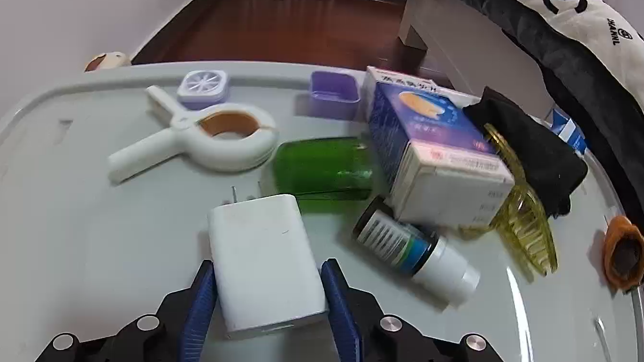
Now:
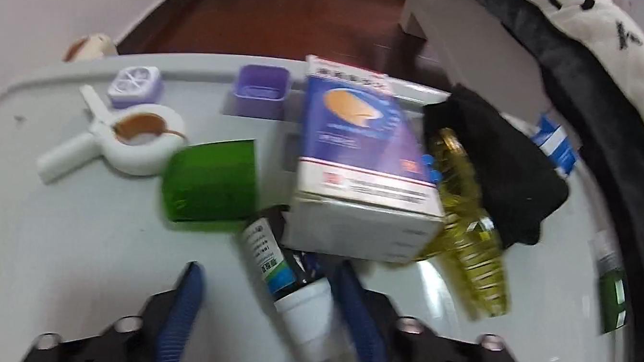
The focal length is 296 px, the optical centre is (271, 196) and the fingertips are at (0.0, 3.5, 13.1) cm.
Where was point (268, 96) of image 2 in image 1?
[341, 99]
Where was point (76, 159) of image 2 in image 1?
[155, 156]
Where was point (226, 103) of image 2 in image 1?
[296, 106]
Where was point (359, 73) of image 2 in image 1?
[412, 79]
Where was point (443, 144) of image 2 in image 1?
[488, 136]
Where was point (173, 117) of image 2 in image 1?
[263, 115]
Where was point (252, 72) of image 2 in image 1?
[322, 78]
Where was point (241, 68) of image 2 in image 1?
[311, 74]
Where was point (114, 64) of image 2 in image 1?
[171, 69]
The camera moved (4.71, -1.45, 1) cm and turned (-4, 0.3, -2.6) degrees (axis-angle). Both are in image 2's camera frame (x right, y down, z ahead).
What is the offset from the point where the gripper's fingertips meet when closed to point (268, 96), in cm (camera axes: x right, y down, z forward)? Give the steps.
Same point in image 1: (341, 99)
Lens distortion: small
With the camera's turn undone = (341, 99) rotated by (4, -0.3, 2.6) degrees = (346, 79)
Shift in x = 346 - 268 = 78 px
Pixels from centre = 346 - 271 = 75 px
Depth = (focal length × move right - pixels from centre × move ahead) / shift = (296 × 4.71 - 75 × 1) / 78 = (1394.16 - 75) / 78 = 1319.16 / 78 = 16.9 cm
Right of the camera ≈ -0.1 cm
Down from the camera ≈ -6.0 cm
Offset = (right, down, depth) - fingertips = (-0.1, -6.0, 16.9) - (0.0, 3.5, 13.1) = (-0.1, -9.5, 3.8) cm
Between the fingers? no
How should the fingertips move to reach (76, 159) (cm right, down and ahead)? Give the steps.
Same point in image 1: (155, 156)
Lens distortion: too large to triangulate
Estimated depth ≈ 13.9 cm
Right of the camera ≈ -11.0 cm
Down from the camera ≈ -2.1 cm
Offset = (right, down, depth) - fingertips = (-11.0, -2.1, 13.9) - (0.0, 3.5, 13.1) = (-11.0, -5.6, 0.8) cm
Between the fingers? no
